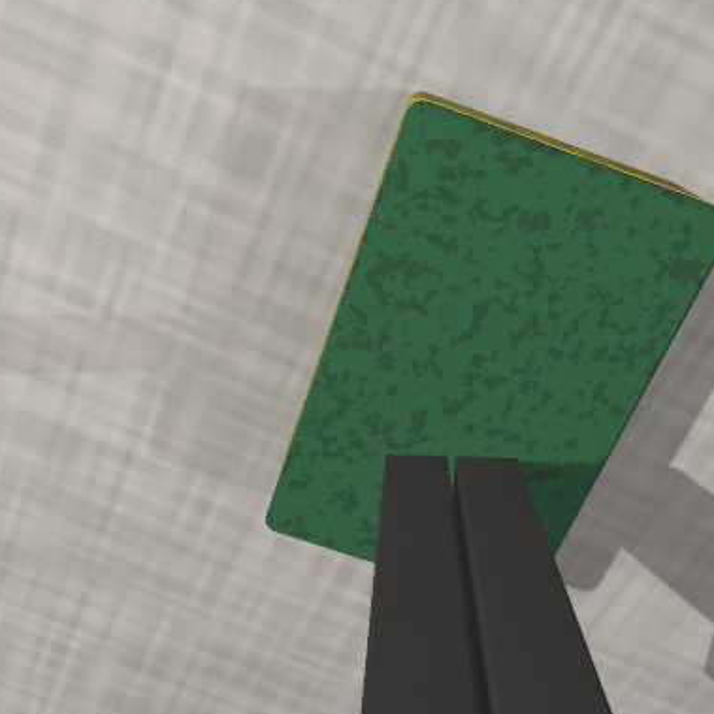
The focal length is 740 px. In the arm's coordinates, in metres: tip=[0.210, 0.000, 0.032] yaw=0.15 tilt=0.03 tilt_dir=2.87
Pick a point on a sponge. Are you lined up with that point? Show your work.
Sponge: at (492, 319)
Spot straight below the gripper: (442, 403)
Offset right in the image ≈ 0.007 m
Offset up in the image ≈ 0.016 m
Image right, in the arm's axes = (cos(yaw), sin(yaw)) = (cos(0.15), sin(0.15)) = (0.989, 0.149)
Image up, in the arm's axes = (-sin(yaw), cos(yaw)) = (-0.149, 0.989)
Move = offset right * image right + offset up * image up = 0.007 * (0.989, 0.149) + 0.016 * (-0.149, 0.989) = (0.005, 0.017) m
Goal = tip + move = (0.210, 0.000) + (0.005, 0.017) = (0.215, 0.017) m
Length of the move = sqrt(0.005^2 + 0.017^2) = 0.018 m
Lined up (within 0.02 m)? 0.018 < 0.02, so yes
